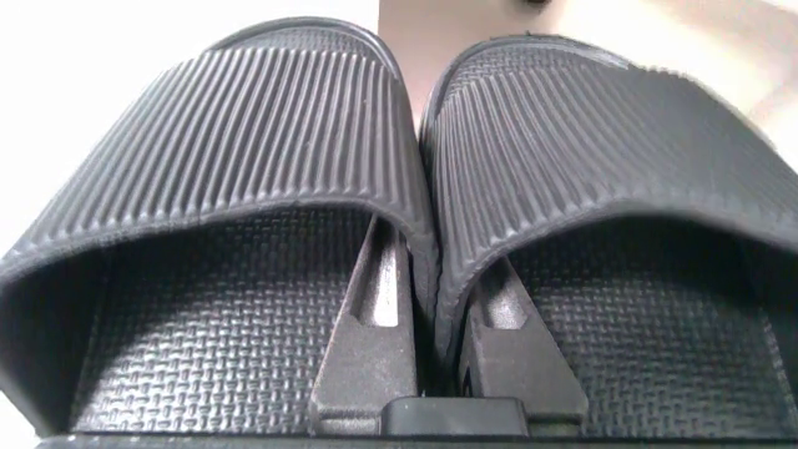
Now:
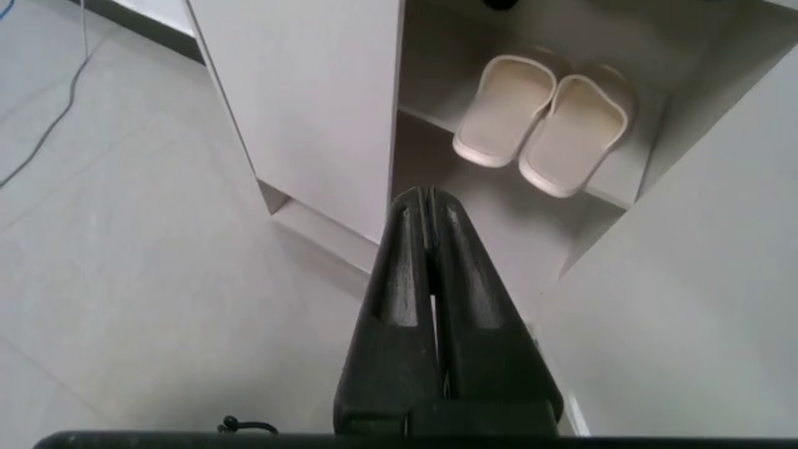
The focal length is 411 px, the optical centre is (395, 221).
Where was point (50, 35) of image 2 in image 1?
out of view
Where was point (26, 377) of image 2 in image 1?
out of view
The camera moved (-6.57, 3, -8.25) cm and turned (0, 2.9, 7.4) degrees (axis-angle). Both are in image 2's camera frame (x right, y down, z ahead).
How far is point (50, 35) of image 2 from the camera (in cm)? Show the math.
In image 1: out of view, so can't triangulate
Depth ≈ 110.9 cm
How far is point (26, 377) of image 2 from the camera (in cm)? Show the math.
In image 1: out of view, so can't triangulate
Depth ≈ 71.1 cm
